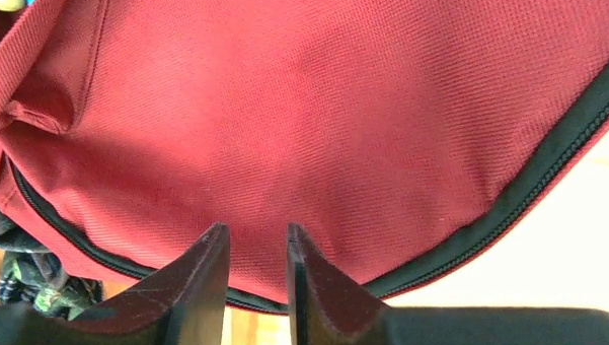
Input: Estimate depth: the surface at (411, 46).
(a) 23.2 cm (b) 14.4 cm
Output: (b) 14.4 cm
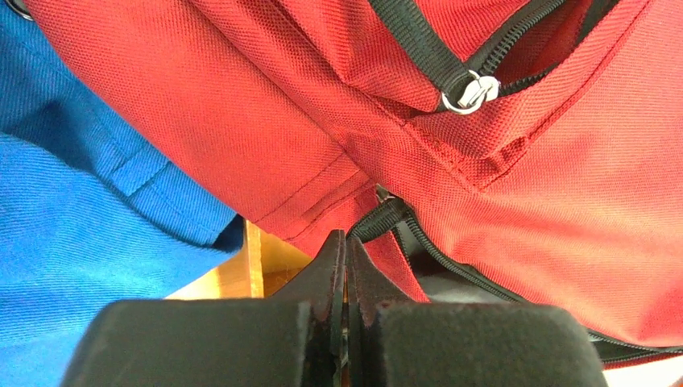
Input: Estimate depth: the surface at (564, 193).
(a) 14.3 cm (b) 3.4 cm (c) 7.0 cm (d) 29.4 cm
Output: (a) 14.3 cm
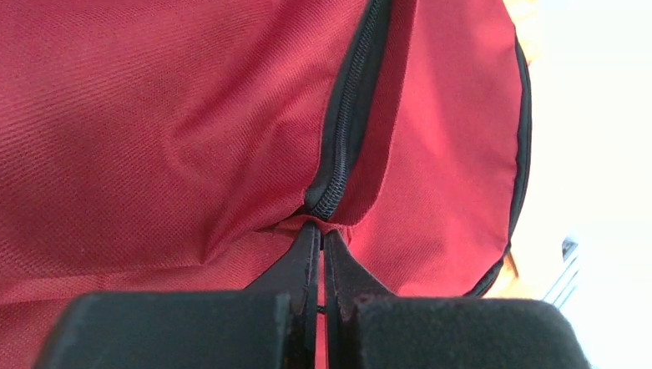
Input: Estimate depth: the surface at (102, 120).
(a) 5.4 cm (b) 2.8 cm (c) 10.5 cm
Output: (c) 10.5 cm
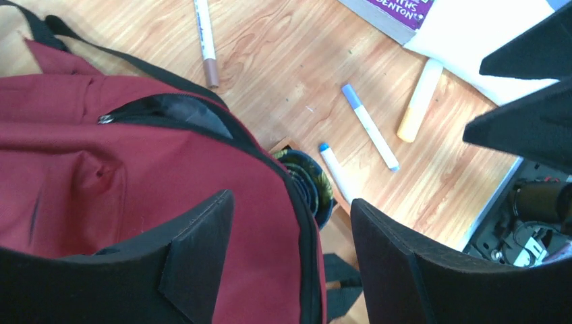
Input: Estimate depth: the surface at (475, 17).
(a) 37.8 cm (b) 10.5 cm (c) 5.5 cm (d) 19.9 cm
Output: (a) 37.8 cm
